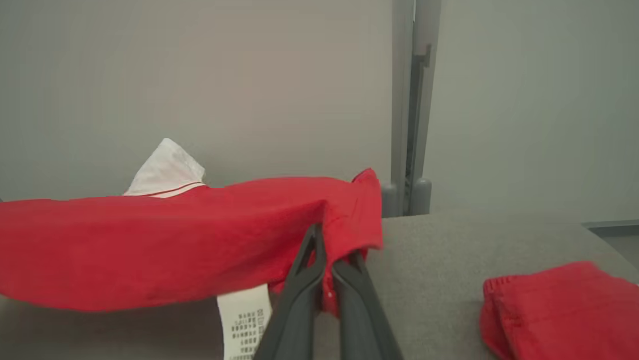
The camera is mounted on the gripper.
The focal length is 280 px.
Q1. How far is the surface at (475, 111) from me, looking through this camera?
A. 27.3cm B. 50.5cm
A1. B

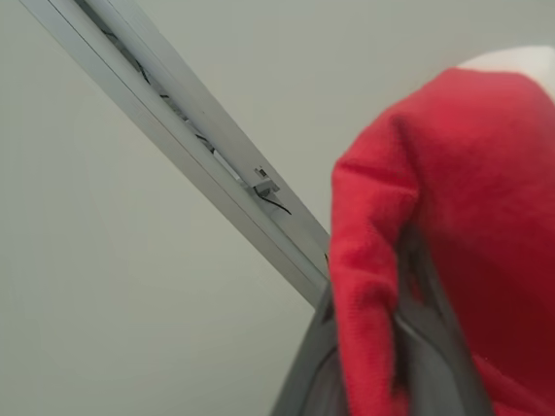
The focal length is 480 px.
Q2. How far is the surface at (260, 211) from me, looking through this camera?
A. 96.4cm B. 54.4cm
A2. B

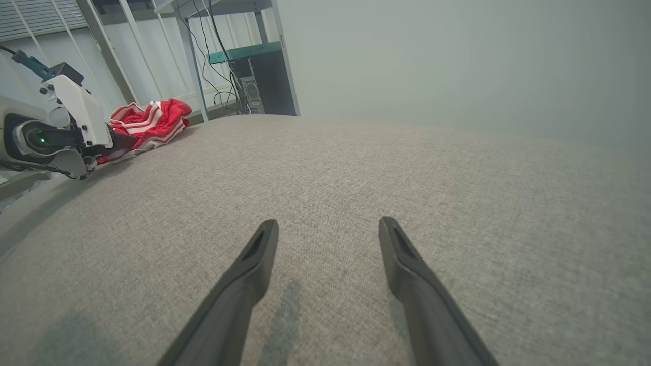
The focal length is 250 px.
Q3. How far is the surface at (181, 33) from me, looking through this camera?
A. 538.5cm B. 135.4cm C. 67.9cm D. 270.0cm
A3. B

